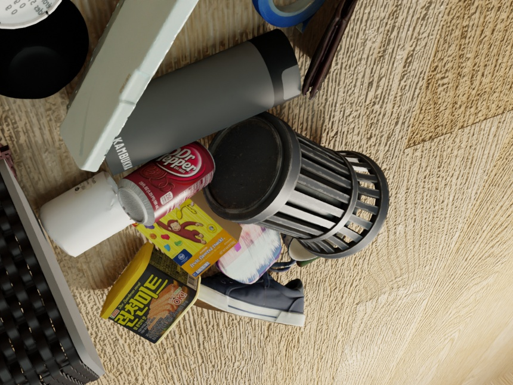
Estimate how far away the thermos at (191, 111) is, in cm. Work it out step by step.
Edges: (105, 157), (300, 73)
Physical size parallel to the image plane ≈ 24.2 cm
Size in the image = sqrt((300 - 105)^2 + (157 - 73)^2) = 212 px
Focal length ≈ 550 px
Depth = focal length * physical size / size in the image = 550 * 24.2 / 212 = 62.8 cm
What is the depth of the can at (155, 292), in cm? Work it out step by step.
Edges: (174, 261), (125, 328)
Physical size parallel to the image plane ≈ 12.6 cm
Size in the image = sqrt((174 - 125)^2 + (328 - 261)^2) = 83 px
Depth = focal length * physical size / size in the image = 550 * 12.6 / 83 = 83.5 cm
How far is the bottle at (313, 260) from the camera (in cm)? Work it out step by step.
Edges: (296, 264), (340, 247)
Physical size parallel to the image plane ≈ 8.8 cm
Size in the image = sqrt((340 - 296)^2 + (264 - 247)^2) = 47 px
Depth = focal length * physical size / size in the image = 550 * 8.8 / 47 = 103.0 cm
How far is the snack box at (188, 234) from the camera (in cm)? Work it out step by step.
Edges: (135, 223), (198, 276)
Physical size parallel to the image plane ≈ 11.2 cm
Size in the image = sqrt((198 - 135)^2 + (276 - 223)^2) = 82 px
Depth = focal length * physical size / size in the image = 550 * 11.2 / 82 = 75.1 cm
